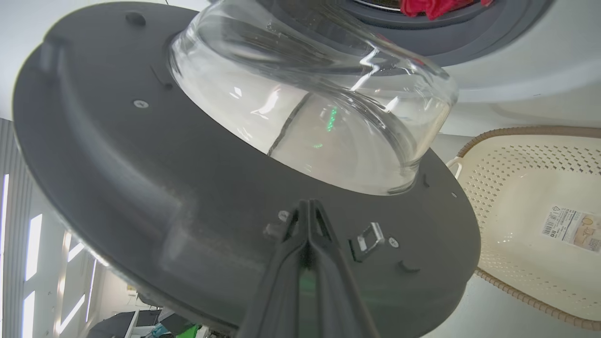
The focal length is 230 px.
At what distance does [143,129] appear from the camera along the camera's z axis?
111 mm

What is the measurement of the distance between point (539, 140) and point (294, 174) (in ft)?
1.465

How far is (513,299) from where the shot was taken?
0.417 metres

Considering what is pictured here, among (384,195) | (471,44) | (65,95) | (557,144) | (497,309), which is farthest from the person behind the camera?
(497,309)

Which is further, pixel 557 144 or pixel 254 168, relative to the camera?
pixel 557 144

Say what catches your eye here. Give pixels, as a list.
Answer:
- bulging glass bowl (319, 117)
- latch (370, 237)

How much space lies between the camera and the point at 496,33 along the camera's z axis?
8.98 inches

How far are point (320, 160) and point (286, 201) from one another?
0.046m

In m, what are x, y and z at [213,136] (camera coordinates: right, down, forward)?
(-0.049, -0.030, 0.128)

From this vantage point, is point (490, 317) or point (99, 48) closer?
point (99, 48)

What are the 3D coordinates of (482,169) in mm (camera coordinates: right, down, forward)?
(363, -41, 452)

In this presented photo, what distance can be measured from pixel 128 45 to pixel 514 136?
52.4 cm

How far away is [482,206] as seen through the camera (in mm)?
482

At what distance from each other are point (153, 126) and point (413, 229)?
0.172 meters

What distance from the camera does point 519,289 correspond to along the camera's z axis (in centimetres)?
31.1

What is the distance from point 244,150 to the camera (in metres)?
0.132

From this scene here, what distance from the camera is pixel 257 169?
129mm

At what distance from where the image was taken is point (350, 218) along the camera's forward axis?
0.457ft
